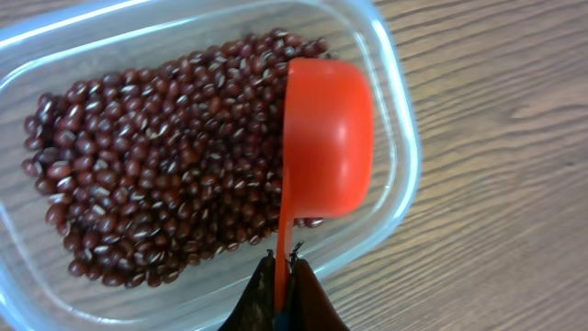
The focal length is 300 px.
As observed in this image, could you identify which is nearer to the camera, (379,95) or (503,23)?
(379,95)

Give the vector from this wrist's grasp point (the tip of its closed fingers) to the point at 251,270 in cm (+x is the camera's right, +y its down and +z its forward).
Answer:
(-2.5, 3.2, 9.1)

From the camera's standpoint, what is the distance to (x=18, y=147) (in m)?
0.149

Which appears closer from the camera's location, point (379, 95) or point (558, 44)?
point (379, 95)

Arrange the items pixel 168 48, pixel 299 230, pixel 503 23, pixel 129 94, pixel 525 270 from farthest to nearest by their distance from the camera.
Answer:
pixel 525 270
pixel 503 23
pixel 299 230
pixel 168 48
pixel 129 94

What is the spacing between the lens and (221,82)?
0.143m

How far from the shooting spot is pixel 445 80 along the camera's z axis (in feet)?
0.690

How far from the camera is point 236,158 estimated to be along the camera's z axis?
0.477 ft

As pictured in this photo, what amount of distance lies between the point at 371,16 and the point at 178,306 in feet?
0.710

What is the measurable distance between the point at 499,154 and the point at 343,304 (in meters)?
0.164

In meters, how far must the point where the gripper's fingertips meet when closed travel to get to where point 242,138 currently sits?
0.073

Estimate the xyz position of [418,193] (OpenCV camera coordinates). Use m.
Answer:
(0.090, 0.021, 0.212)

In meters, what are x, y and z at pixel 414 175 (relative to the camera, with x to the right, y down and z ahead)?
(0.087, 0.008, 0.210)

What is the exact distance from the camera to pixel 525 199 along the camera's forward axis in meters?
0.239

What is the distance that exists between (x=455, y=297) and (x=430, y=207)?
7.7 centimetres

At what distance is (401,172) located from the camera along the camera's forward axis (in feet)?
0.680

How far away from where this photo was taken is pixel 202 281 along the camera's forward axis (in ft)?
0.583

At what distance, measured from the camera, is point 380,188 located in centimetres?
20.4

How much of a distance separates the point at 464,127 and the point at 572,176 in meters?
0.121

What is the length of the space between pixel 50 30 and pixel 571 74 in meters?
0.361

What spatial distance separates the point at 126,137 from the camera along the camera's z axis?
12.7cm

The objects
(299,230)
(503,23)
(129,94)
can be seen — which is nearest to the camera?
(129,94)

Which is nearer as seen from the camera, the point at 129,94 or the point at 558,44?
the point at 129,94

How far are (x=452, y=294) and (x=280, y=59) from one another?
0.215 metres

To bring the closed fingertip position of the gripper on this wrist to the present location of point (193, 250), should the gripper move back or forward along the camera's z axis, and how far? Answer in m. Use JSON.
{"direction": "forward", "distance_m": 0.046}

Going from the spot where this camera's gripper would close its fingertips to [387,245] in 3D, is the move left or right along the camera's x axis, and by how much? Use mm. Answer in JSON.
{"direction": "right", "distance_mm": 67}

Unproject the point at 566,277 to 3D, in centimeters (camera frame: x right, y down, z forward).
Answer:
(23.9, 9.8, 25.8)
